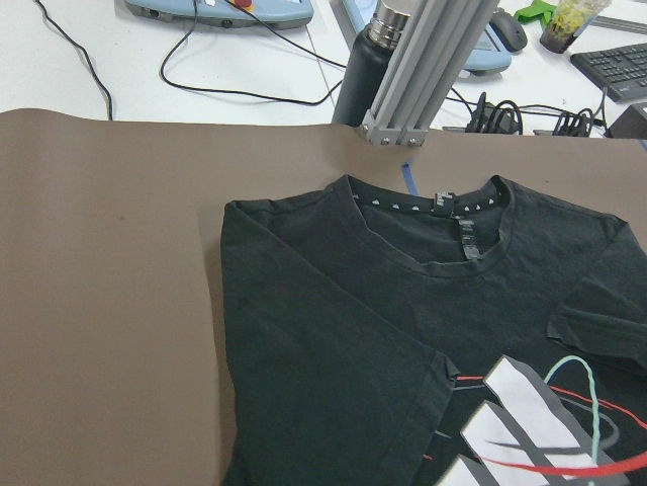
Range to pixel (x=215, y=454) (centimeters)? 30.2cm, roughly.
